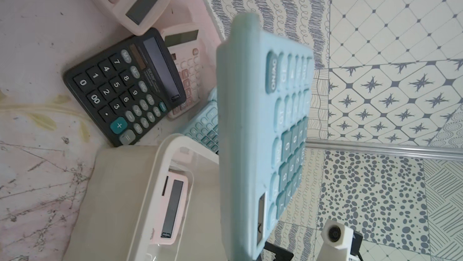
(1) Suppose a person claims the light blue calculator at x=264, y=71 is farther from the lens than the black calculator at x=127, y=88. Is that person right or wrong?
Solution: wrong
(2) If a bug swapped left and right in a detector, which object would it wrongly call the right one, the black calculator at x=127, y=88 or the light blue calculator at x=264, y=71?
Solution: the black calculator
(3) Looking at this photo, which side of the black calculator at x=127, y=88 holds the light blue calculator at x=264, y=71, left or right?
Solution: right
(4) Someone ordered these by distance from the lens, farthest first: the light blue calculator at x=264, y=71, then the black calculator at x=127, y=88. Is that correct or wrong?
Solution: wrong
